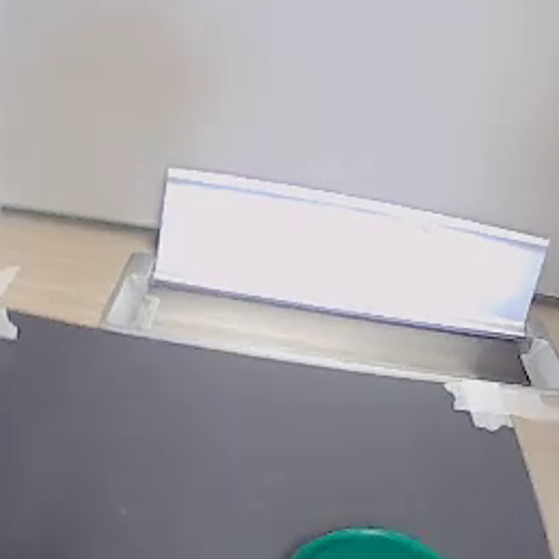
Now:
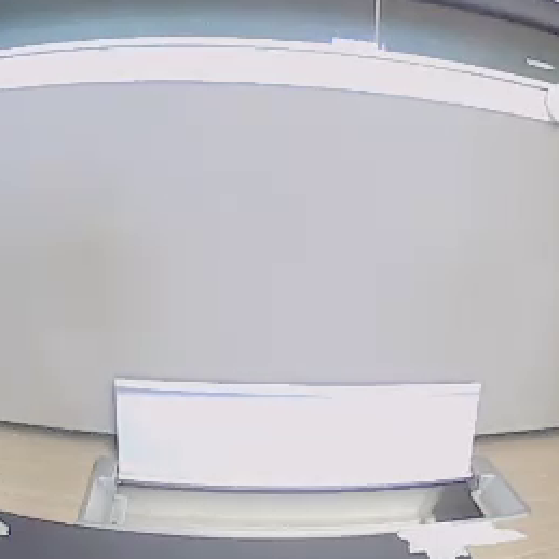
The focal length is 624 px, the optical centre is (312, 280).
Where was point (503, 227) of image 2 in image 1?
out of view
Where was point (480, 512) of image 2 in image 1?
[528, 380]
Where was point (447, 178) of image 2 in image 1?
[546, 30]
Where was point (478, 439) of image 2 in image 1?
[536, 298]
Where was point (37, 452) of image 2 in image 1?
[69, 245]
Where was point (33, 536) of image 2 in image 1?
[45, 341]
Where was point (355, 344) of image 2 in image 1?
[430, 169]
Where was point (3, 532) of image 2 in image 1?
[11, 335]
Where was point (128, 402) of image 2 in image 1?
[179, 194]
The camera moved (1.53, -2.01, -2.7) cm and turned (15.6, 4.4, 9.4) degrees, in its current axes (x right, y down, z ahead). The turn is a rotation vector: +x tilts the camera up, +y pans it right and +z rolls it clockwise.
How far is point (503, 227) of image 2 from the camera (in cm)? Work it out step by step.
Same point in image 1: out of view, so can't triangulate
Depth by eye: about 50.2 cm
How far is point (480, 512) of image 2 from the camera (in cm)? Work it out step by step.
Same point in image 1: (528, 380)
Lens distortion: too large to triangulate
Depth by eye: about 46.4 cm
